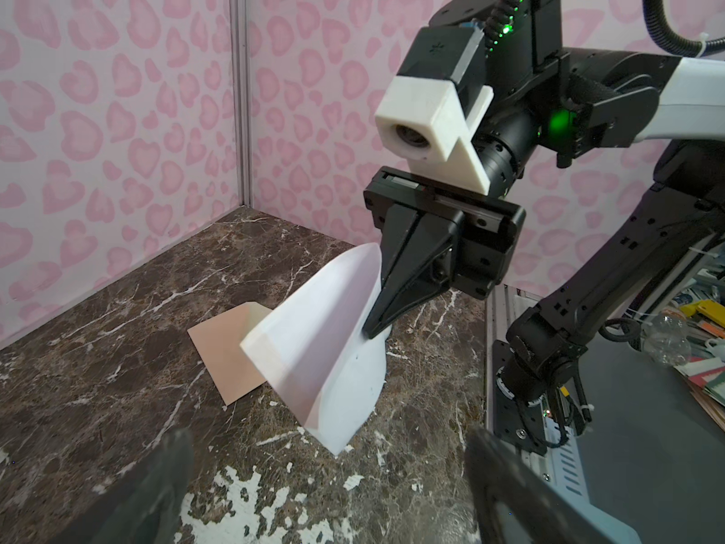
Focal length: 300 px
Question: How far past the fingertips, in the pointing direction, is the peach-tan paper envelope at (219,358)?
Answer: About 32 cm along the axis.

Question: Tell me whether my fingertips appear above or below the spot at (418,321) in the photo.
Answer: The fingertips appear below the spot at (418,321) in the photo.

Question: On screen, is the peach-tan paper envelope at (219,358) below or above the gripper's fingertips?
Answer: In the shot, the peach-tan paper envelope at (219,358) is above the gripper's fingertips.

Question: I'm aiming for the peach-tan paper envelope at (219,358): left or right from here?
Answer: Left, no doubt.

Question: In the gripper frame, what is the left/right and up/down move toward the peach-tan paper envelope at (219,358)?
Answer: Move 17 cm to the left and 25 cm down.

